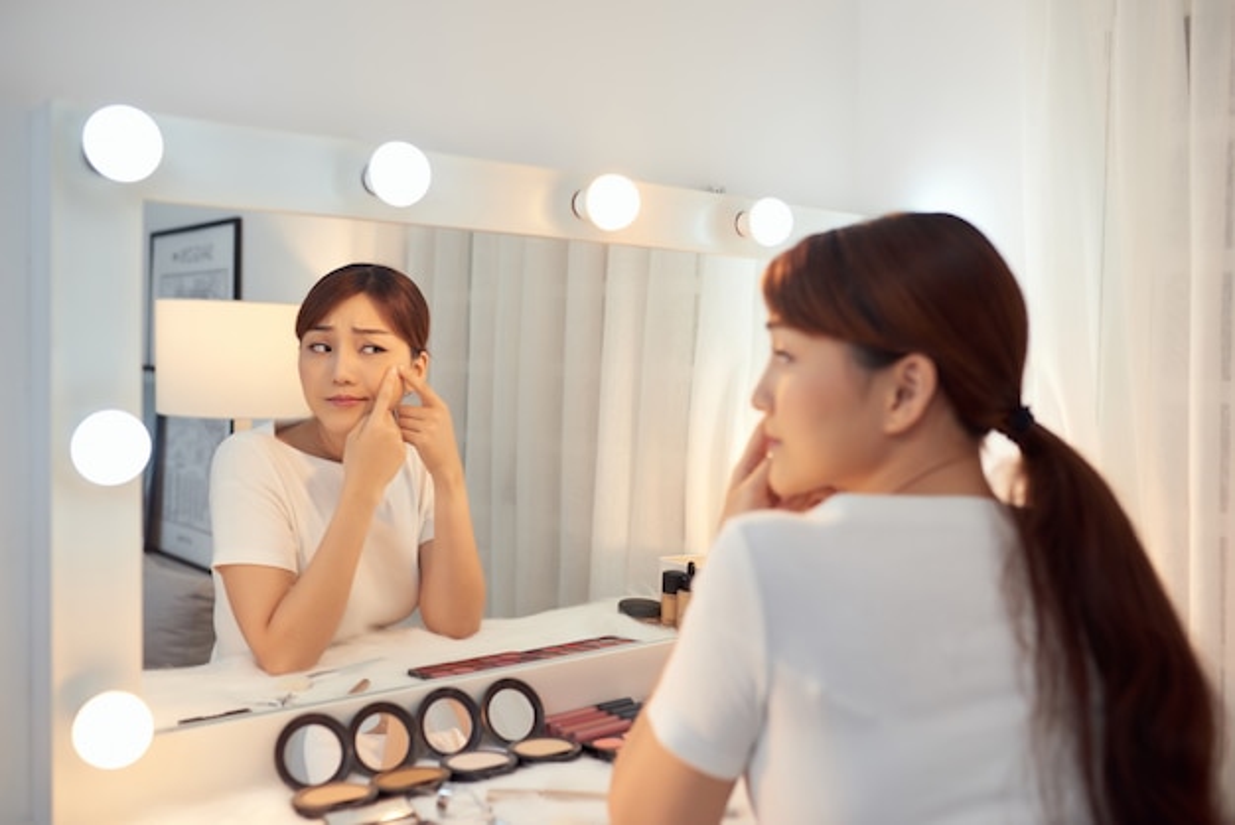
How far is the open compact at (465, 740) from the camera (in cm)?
141.5
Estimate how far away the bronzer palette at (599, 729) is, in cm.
147.7
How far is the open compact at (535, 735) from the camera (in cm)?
146.4
